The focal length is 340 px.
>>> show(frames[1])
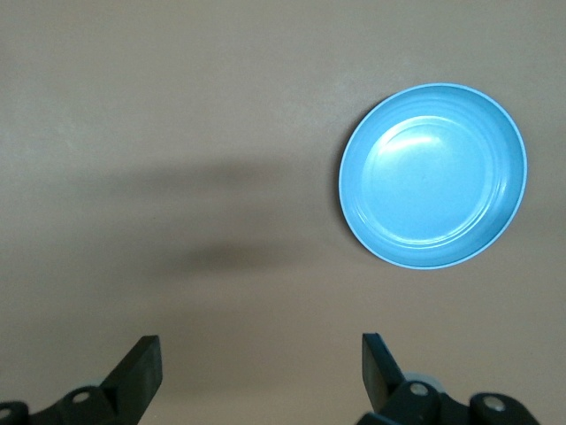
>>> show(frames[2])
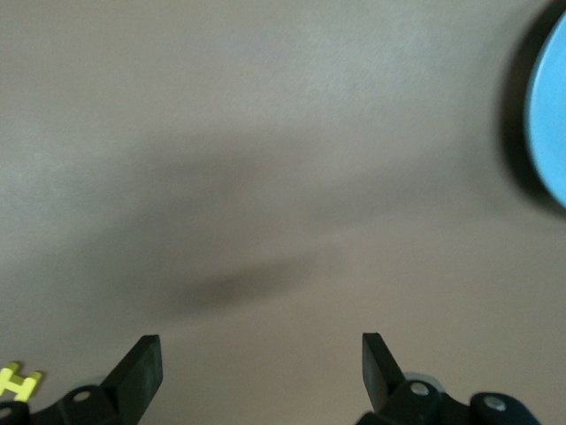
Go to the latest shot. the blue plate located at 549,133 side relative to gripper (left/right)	Right
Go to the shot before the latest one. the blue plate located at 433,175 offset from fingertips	Right by 7.0 in, then up by 3.0 in, then forward by 8.7 in
